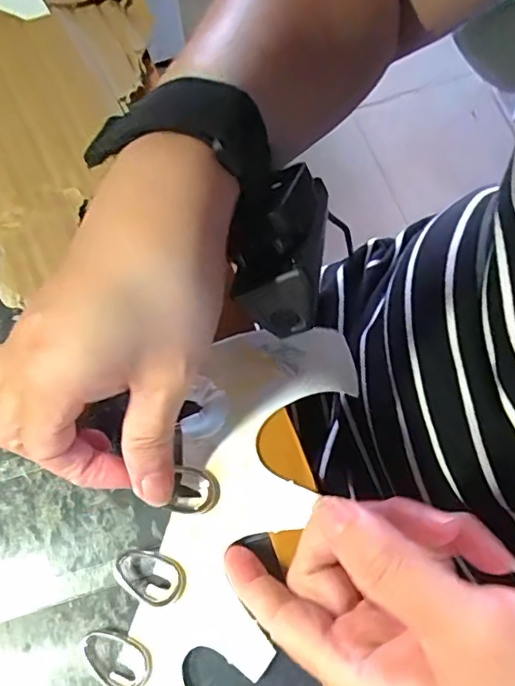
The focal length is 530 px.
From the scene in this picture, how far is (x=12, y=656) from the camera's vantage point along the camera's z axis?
19.1 centimetres

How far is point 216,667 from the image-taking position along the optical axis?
0.619ft

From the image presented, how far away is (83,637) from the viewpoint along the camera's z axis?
0.194m

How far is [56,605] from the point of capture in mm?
202

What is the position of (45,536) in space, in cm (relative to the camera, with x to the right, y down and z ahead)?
(-9.1, 8.3, 21.3)

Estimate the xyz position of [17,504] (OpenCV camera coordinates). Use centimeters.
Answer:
(-10.6, 7.1, 22.1)

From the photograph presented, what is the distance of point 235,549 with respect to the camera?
20.6cm

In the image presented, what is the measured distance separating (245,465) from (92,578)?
81 millimetres

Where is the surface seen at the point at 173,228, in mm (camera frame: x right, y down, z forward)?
(-27, -36, 179)

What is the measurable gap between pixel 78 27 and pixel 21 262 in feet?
0.585

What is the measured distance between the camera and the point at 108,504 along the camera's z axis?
21.9 cm

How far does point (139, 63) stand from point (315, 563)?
0.302 meters

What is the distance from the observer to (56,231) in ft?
0.929

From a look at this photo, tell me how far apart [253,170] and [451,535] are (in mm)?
141

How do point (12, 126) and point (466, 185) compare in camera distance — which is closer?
point (12, 126)

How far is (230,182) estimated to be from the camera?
0.627 ft

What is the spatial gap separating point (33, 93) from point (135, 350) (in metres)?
0.232

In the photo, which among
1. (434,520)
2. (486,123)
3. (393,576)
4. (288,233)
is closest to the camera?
(393,576)

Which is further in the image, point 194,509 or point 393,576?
point 194,509

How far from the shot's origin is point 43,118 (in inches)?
12.74

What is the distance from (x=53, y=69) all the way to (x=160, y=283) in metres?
0.241

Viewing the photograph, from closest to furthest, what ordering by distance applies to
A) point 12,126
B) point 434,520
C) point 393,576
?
point 393,576
point 434,520
point 12,126

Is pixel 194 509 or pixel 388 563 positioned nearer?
pixel 388 563
